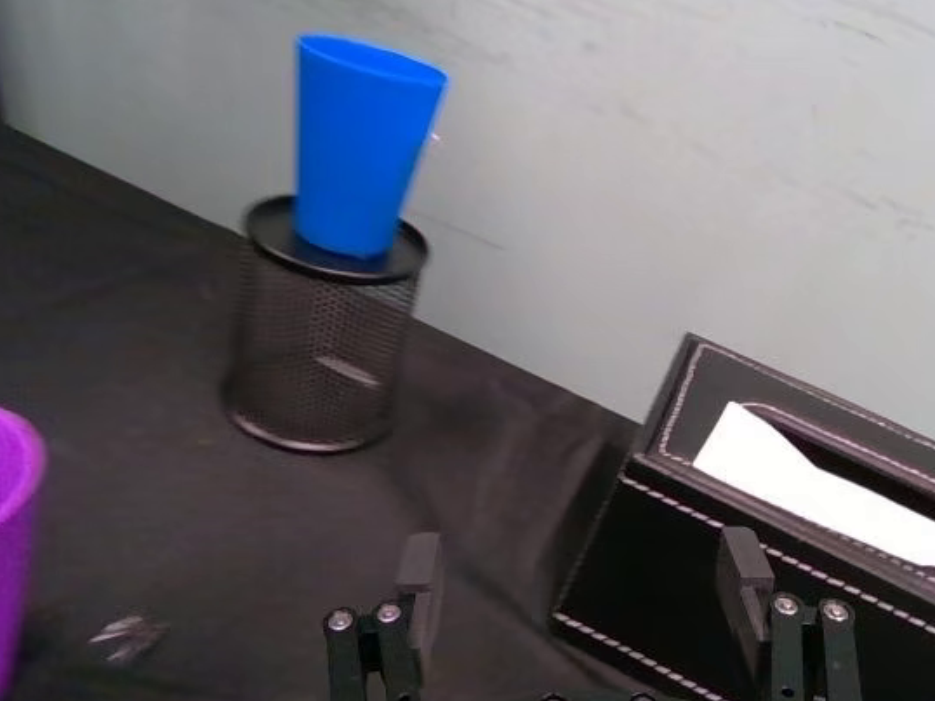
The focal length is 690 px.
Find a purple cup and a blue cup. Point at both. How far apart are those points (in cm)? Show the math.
Purple cup: at (7, 447), depth ≈ 18.4 cm
Blue cup: at (367, 100), depth ≈ 26.4 cm
Difference across the image ≈ 14.4 cm
Depth difference = 26.4 − 18.4 = 8.0 cm
Distance = √(difference across the image² + depth difference²) = √(14.4² + 8.0²) = 16.5 cm
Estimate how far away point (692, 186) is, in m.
0.675
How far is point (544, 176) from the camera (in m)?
0.718
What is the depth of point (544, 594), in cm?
30.0
